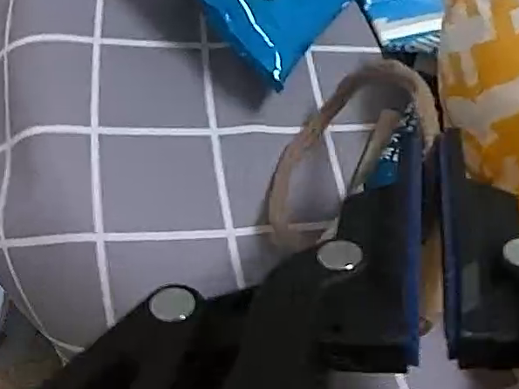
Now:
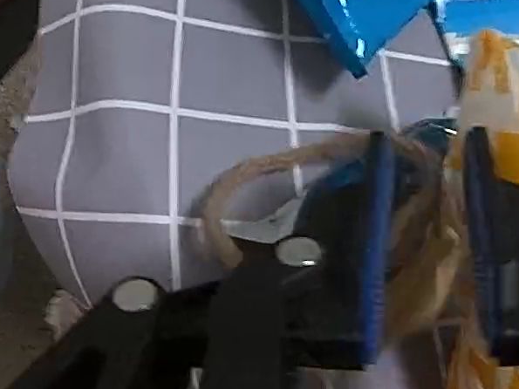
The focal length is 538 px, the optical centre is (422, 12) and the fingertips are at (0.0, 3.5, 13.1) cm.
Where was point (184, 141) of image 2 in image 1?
[105, 159]
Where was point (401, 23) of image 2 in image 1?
[327, 18]
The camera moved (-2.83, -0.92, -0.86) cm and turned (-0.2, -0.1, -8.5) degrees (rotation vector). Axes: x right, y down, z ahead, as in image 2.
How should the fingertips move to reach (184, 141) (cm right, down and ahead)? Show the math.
Same point in image 1: (105, 159)
Lens distortion: too large to triangulate
Estimated depth ≈ 14.2 cm
Right of the camera ≈ -6.9 cm
Down from the camera ≈ 3.8 cm
Offset = (right, down, depth) - fingertips = (-6.9, 3.8, 14.2) - (0.0, 3.5, 13.1) = (-6.9, 0.3, 1.1) cm
Would closing now pinch that exact spot? no
